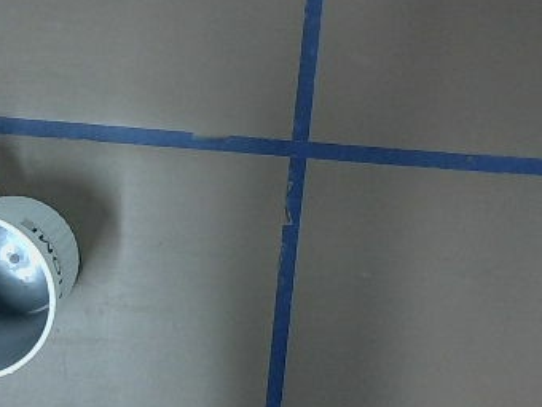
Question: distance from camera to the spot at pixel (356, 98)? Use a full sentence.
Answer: From the lens, the spot at pixel (356, 98) is about 442 millimetres away.

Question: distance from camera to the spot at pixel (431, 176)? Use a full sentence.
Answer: From the lens, the spot at pixel (431, 176) is about 453 millimetres away.

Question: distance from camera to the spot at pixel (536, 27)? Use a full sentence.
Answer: From the lens, the spot at pixel (536, 27) is about 446 millimetres away.

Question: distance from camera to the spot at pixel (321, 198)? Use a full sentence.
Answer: From the lens, the spot at pixel (321, 198) is about 448 millimetres away.

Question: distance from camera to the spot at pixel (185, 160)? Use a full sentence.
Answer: From the lens, the spot at pixel (185, 160) is about 437 millimetres away.

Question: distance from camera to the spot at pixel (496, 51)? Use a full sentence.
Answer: From the lens, the spot at pixel (496, 51) is about 446 millimetres away.

